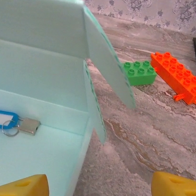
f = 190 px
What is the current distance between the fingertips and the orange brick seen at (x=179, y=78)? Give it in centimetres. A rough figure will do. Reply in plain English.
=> The orange brick seen at (x=179, y=78) is 23cm away.
